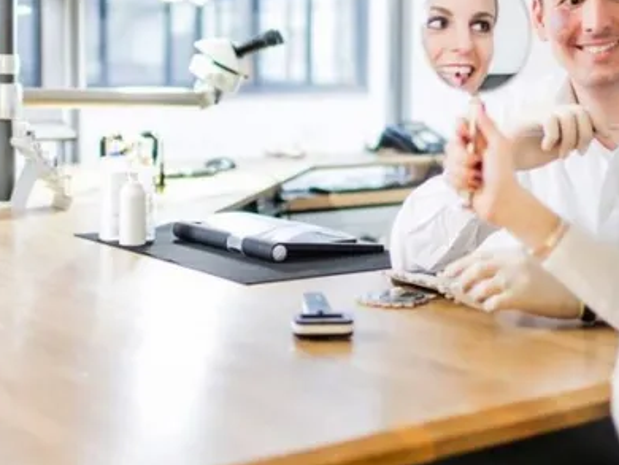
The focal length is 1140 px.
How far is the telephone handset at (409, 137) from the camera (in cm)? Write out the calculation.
Edges: (379, 135), (446, 141)
Physical size ≈ 24.5 cm
Size in pixels = √((446 - 379)² + (141 - 135)²) = 67 px
Distance = focal length × physical size / size in pixels = 1140 × 24.5 / 67 = 416.9 cm
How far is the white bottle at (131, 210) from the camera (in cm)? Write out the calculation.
Edges: (133, 173), (133, 247)
Physical size ≈ 13.5 cm
Size in pixels = 247 - 173 = 74 px
Distance = focal length × physical size / size in pixels = 1140 × 13.5 / 74 = 208.0 cm
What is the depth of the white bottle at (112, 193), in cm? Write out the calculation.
Edges: (118, 154), (106, 241)
Physical size ≈ 16.6 cm
Size in pixels = √((118 - 106)² + (241 - 154)²) = 88 px
Distance = focal length × physical size / size in pixels = 1140 × 16.6 / 88 = 215.0 cm
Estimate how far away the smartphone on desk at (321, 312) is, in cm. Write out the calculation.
Edges: (291, 322), (354, 322)
Physical size ≈ 7.7 cm
Size in pixels = 354 - 291 = 63 px
Distance = focal length × physical size / size in pixels = 1140 × 7.7 / 63 = 139.3 cm
